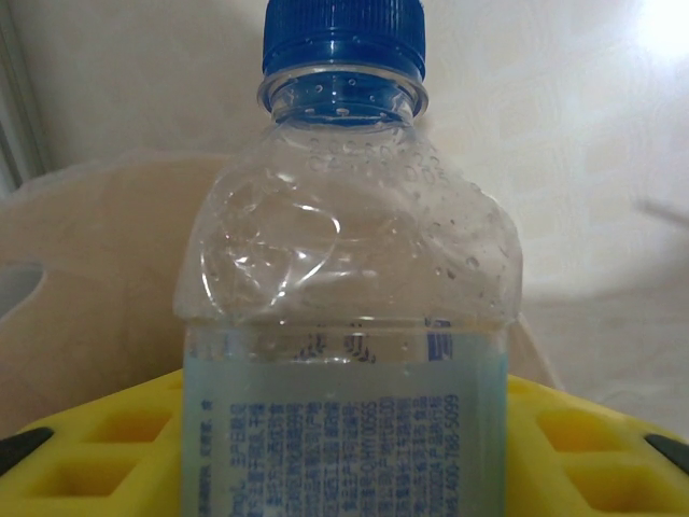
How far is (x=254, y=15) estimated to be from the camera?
0.872 feet

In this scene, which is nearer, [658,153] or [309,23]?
[309,23]

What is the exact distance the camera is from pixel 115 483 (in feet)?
0.183

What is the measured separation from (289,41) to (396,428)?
8.0cm

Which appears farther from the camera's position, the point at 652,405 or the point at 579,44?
the point at 652,405

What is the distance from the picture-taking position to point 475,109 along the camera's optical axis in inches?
10.76

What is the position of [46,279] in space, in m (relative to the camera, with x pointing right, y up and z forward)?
(-0.136, -0.011, 0.192)

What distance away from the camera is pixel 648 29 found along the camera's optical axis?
0.220 m

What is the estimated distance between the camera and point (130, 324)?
25.9 cm

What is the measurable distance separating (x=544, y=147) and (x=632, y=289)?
0.165 m

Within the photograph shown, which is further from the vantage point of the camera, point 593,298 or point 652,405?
point 652,405

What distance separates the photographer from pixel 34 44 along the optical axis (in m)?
0.320

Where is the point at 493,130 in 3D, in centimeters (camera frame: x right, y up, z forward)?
(10.1, 8.4, 28.0)

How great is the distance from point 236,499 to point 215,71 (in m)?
0.307

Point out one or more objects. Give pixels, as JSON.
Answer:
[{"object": "clear blue-capped bottle", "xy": [345, 269]}]

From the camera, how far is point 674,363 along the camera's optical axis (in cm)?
40.9

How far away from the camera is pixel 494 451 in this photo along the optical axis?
6.0 centimetres
